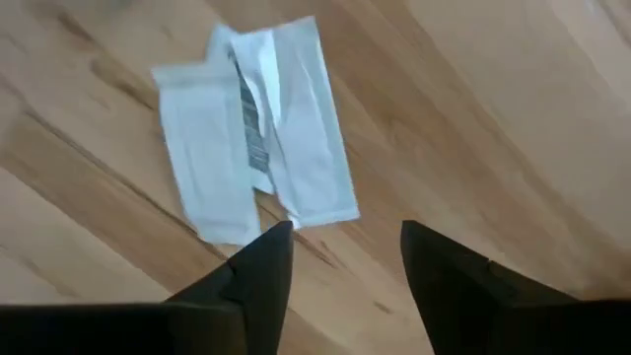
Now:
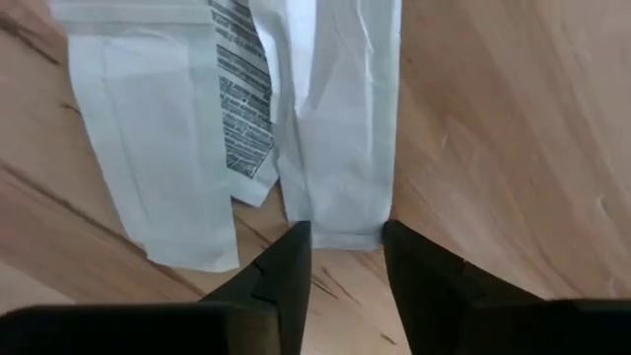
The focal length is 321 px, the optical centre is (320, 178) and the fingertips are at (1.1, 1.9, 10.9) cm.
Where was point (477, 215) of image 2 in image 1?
[428, 190]
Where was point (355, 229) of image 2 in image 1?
[332, 206]
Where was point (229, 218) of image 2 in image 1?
[252, 202]
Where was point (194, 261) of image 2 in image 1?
[230, 236]
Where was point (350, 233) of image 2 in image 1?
[330, 210]
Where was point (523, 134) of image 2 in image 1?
[448, 130]
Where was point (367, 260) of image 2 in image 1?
[353, 233]
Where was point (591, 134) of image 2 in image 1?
[498, 127]
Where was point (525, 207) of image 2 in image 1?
[464, 182]
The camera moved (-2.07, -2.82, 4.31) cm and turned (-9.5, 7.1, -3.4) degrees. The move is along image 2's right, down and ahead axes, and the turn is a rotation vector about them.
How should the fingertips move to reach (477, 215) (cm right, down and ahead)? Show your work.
Same point in image 1: (428, 190)
Lens distortion: small
Without the rotation = (428, 190) rotated by (9.5, -7.1, 3.4) degrees = (386, 142)
Shift in x = 386 - 477 = -91 px
Pixels from centre = 386 - 320 = 66 px
Depth = (focal length * move right - pixels from centre * move ahead) / shift = (321 * (-2.07) - 66 * 4.31) / (-91) = (-664.47 - 284.46) / (-91) = -948.93 / (-91) = 10.4 cm
Right of the camera = (x - centre x) * depth / focal length = (477 - 320) * 10.4 / 321 = 5.1 cm
Down from the camera = (y - centre y) * depth / focal length = (215 - 178) * 10.4 / 321 = 1.2 cm
From the fingertips = (right, down, depth) - fingertips = (5.1, 1.2, 10.4) - (1.1, 1.9, 10.9) = (4.0, -0.7, -0.5) cm
Would closing now pinch that exact spot? maybe
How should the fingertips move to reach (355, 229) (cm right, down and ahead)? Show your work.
Same point in image 1: (332, 206)
Lens distortion: small
Without the rotation = (332, 206) rotated by (9.5, -7.1, 3.4) degrees = (292, 152)
Shift in y = 152 - 229 = -77 px
Pixels from centre = 152 - 178 = -26 px
Depth = (focal length * move down - pixels from centre * move ahead) / shift = (321 * (-2.82) - (-26) * 4.31) / (-77) = (-905.22 - (-112.06)) / (-77) = -793.16 / (-77) = 10.3 cm
Right of the camera = (x - centre x) * depth / focal length = (355 - 320) * 10.3 / 321 = 1.1 cm
Down from the camera = (y - centre y) * depth / focal length = (229 - 178) * 10.3 / 321 = 1.6 cm
From the fingertips = (right, down, depth) - fingertips = (1.1, 1.6, 10.3) - (1.1, 1.9, 10.9) = (0.0, -0.3, -0.6) cm
Would closing now pinch that exact spot? yes
